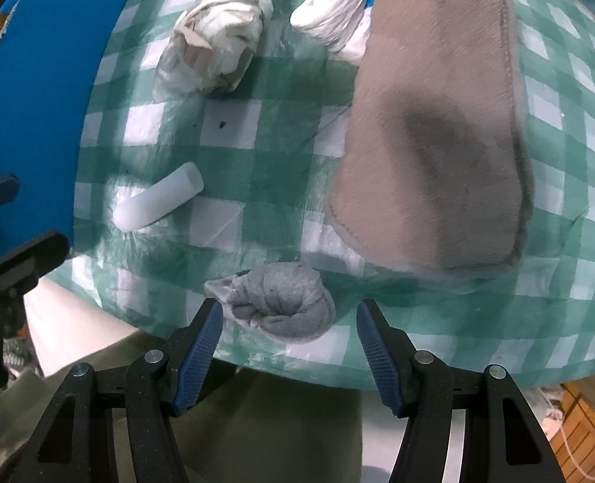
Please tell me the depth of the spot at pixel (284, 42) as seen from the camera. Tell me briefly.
Approximately 128 millimeters.
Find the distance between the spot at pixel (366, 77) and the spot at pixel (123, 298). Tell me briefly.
approx 212 millimeters
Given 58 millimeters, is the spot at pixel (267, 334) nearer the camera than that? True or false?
false
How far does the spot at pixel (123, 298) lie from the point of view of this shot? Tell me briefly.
About 172 millimeters.
